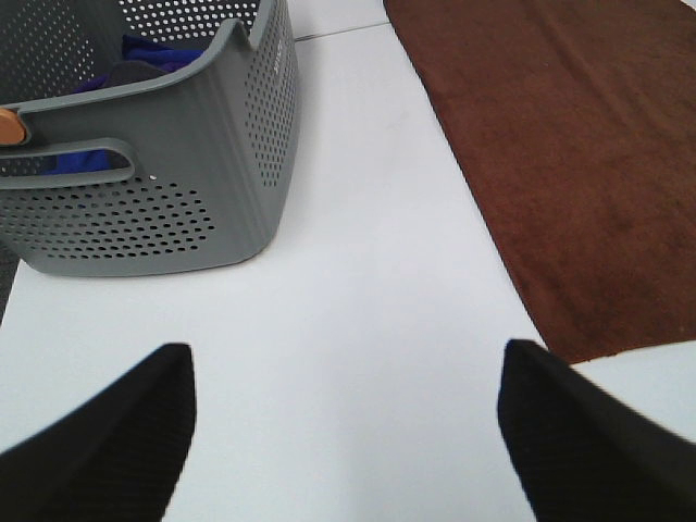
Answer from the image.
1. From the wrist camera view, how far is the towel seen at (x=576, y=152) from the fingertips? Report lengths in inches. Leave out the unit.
13.7
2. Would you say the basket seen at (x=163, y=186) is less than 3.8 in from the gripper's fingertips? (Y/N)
N.
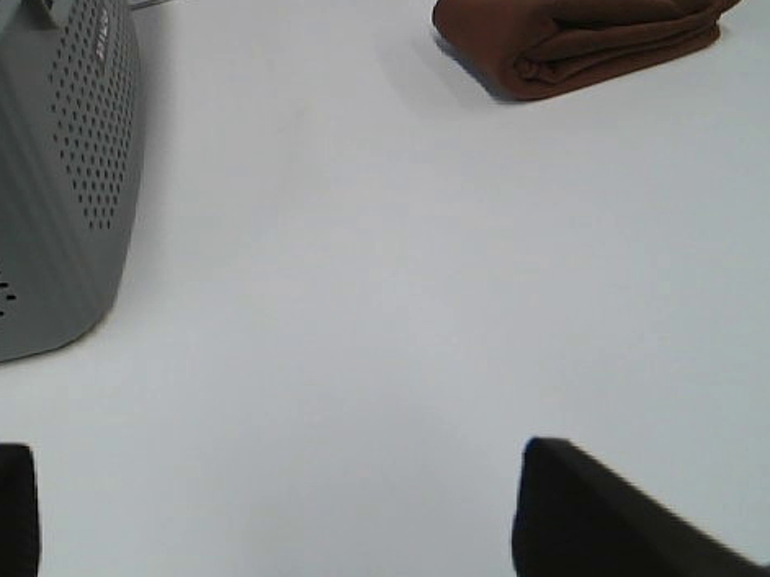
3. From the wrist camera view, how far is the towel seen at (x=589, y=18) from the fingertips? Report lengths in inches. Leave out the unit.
16.4
